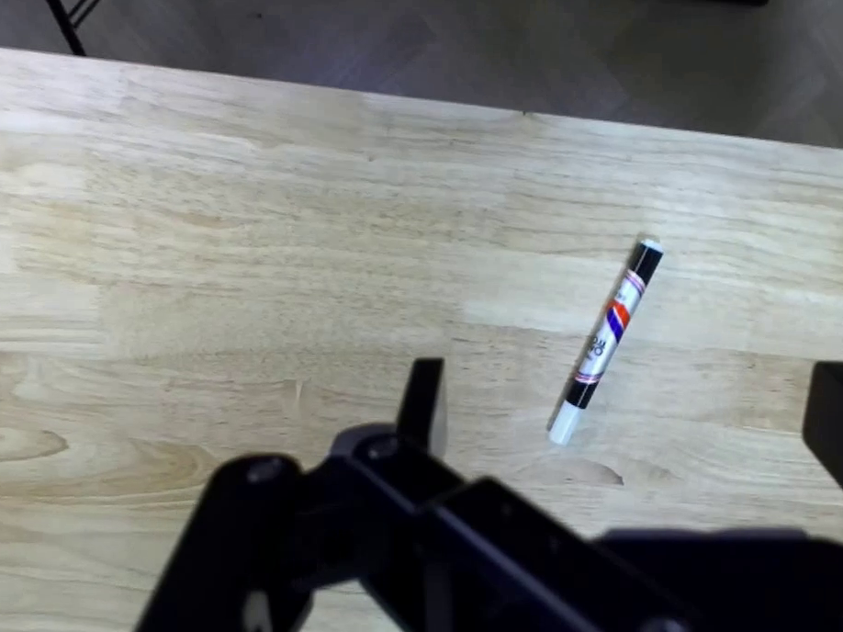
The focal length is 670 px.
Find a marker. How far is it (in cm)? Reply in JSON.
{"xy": [608, 338], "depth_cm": 43.0}
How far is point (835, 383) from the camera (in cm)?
14.7
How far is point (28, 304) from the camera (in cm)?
43.0
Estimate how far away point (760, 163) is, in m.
0.43
